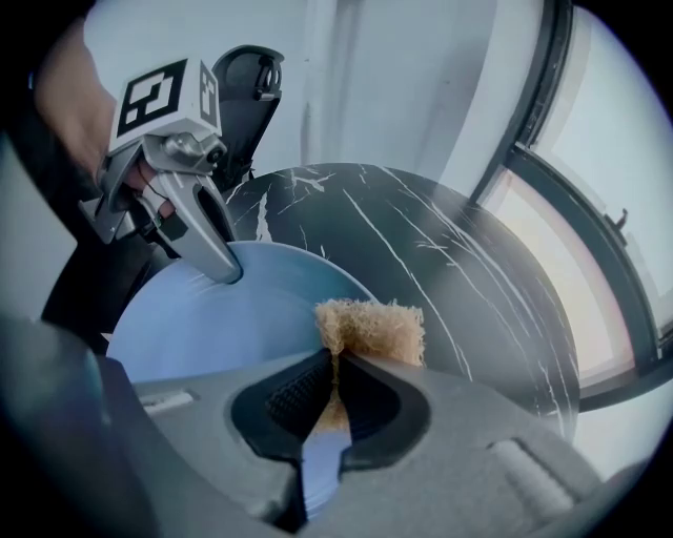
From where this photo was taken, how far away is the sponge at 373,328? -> Roughly 107 mm.
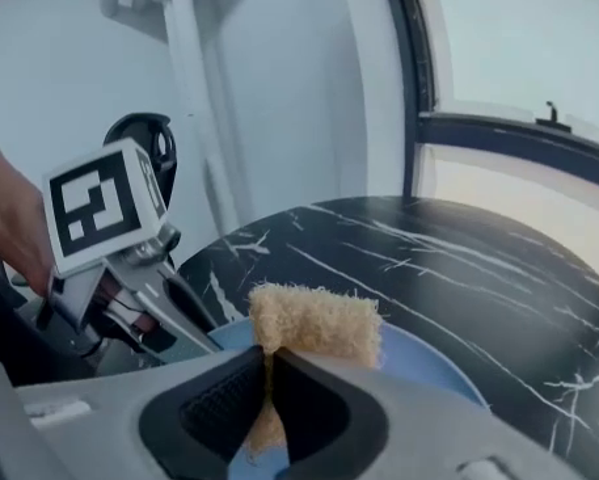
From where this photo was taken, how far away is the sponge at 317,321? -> Roughly 105 mm.
